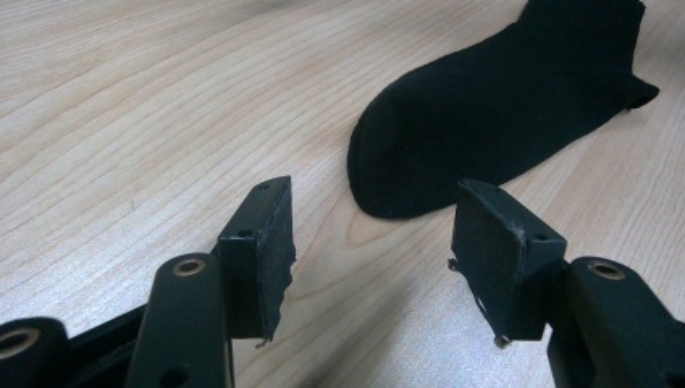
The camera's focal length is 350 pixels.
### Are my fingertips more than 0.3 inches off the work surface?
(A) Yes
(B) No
A

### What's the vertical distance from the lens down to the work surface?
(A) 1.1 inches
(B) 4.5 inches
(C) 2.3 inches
B

